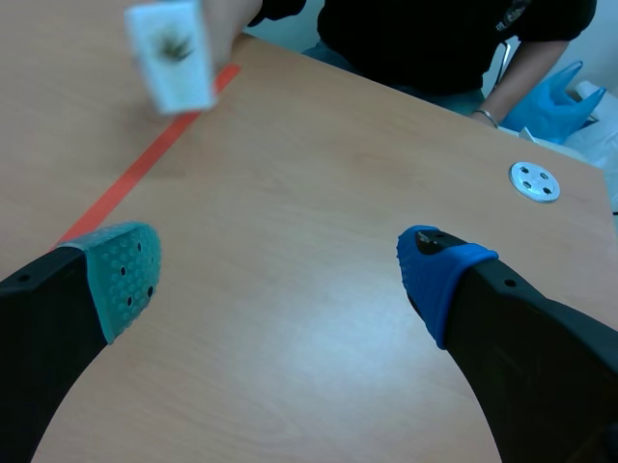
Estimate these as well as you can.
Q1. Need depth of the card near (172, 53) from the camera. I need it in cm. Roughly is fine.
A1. 33cm.

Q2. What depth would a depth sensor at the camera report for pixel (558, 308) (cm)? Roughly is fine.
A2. 7cm.

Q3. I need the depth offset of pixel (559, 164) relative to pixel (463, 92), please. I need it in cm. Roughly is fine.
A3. -29cm.

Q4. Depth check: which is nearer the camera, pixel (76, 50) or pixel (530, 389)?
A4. Pixel (530, 389).

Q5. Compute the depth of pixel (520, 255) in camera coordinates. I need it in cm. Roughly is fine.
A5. 46cm.

